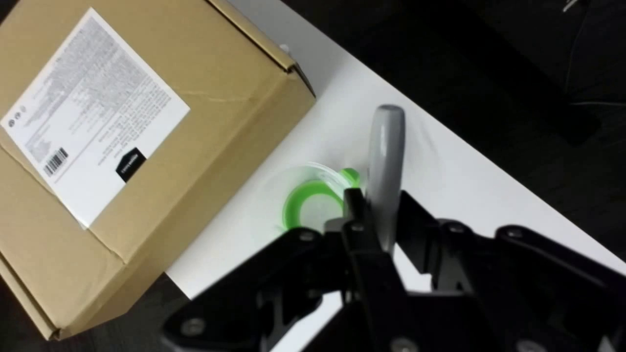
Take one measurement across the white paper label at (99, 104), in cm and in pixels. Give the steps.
Physical span ≈ 13.8 cm
Edge pixels: (40, 174), (141, 57)
Apparent span = √((141 − 40)² + (174 − 57)²) = 155 px
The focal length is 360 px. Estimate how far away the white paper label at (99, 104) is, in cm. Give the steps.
Distance = focal length × physical span / apparent span = 360 × 13.8 / 155 = 32.1 cm
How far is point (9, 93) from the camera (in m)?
0.332
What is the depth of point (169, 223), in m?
0.300
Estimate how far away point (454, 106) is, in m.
0.894
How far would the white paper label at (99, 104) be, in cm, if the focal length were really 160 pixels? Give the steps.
Distance = focal length × physical span / apparent span = 160 × 13.8 / 155 = 14.2 cm
